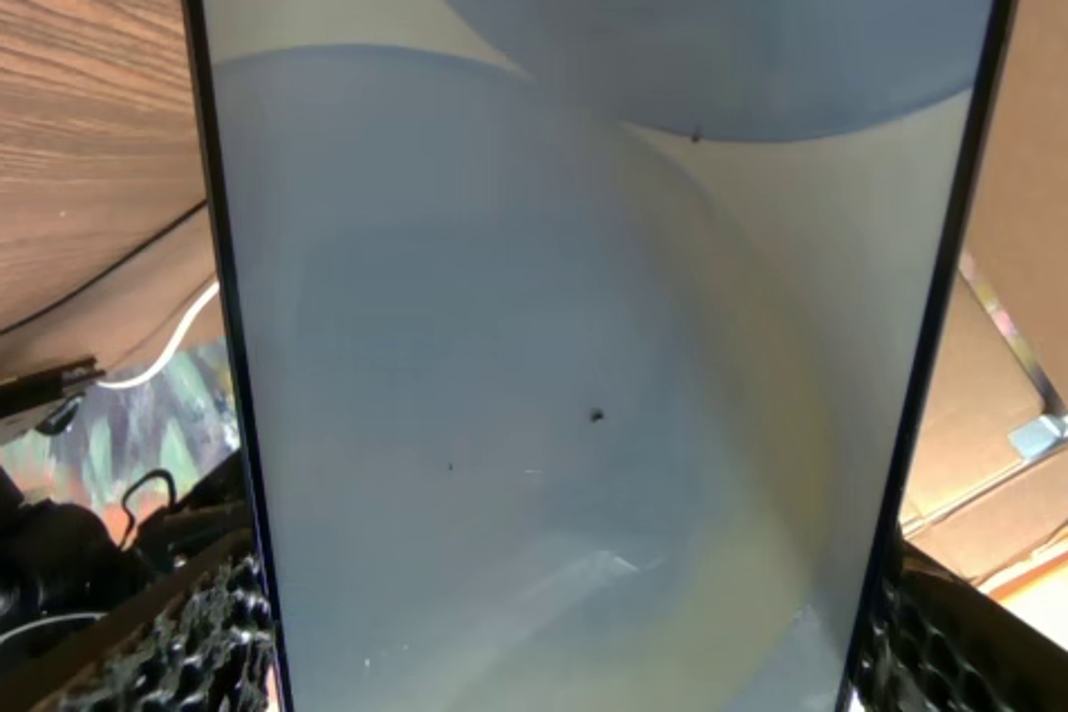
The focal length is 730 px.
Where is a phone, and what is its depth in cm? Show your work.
Location: (594, 128)
Opposite edges: (225, 308), (943, 308)
Size in pixels = 943 - 225 = 718 px
Actual size ≈ 7.4 cm
Depth = focal length · actual size / size in pixels = 730 · 7.4 / 718 = 7.5 cm
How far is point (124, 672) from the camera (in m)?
0.062
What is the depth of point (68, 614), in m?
0.485
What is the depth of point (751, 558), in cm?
8.4
